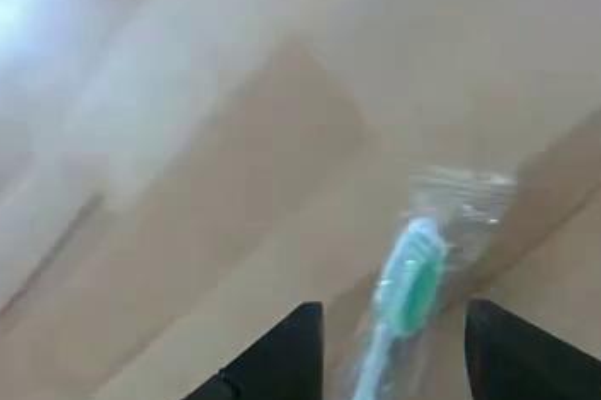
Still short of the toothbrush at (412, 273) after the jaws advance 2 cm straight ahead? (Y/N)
Y
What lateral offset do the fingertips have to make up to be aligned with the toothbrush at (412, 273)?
For the fingers to line up with the toothbrush at (412, 273), the hand should shift 0.7 cm right.
